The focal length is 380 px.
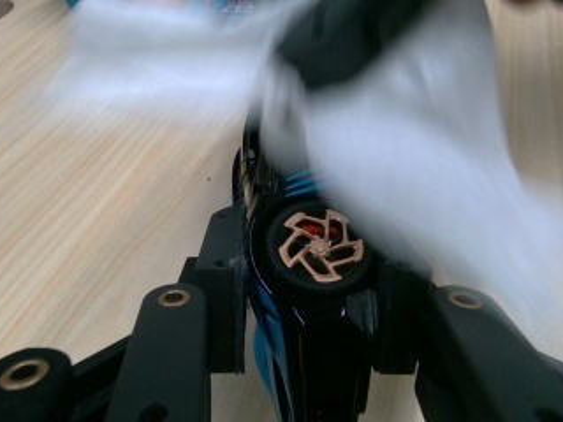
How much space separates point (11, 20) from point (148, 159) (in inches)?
8.62

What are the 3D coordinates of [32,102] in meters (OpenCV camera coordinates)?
(-0.150, -0.065, 0.221)

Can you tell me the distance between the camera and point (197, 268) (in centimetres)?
7.5

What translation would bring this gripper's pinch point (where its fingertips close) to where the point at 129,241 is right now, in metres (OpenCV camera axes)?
(-0.068, 0.005, 0.044)

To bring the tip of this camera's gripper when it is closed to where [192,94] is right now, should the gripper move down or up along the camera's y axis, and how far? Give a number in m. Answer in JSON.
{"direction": "up", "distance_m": 0.075}

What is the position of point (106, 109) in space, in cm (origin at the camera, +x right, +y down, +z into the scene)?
(-10.0, -5.8, 21.3)

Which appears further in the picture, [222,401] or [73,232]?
[73,232]

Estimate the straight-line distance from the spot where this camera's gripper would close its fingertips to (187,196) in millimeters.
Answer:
76

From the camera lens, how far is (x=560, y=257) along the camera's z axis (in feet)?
0.48

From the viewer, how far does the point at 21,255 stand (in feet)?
0.51

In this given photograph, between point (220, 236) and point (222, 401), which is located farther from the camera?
point (222, 401)

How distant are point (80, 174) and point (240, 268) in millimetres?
140

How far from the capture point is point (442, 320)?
0.07m

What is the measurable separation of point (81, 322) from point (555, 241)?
0.594 ft

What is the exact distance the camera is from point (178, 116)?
206mm

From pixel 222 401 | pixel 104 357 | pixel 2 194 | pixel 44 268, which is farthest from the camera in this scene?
pixel 2 194

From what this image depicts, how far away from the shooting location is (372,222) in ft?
0.29

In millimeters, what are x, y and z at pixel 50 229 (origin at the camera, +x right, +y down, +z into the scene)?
(-103, 8, 164)

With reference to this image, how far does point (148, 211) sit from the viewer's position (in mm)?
167

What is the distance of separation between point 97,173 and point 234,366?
0.465 ft

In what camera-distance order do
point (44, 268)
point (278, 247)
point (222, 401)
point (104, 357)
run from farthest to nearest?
point (44, 268), point (222, 401), point (278, 247), point (104, 357)

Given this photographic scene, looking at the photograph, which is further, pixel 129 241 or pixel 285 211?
pixel 129 241

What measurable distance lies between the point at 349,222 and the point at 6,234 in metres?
0.16

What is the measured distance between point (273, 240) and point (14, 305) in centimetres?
12.0

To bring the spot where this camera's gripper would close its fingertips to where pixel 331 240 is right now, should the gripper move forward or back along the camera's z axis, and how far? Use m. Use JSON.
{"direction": "back", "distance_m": 0.026}

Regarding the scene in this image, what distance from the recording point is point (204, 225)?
16.1cm

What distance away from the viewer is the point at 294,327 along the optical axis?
80mm
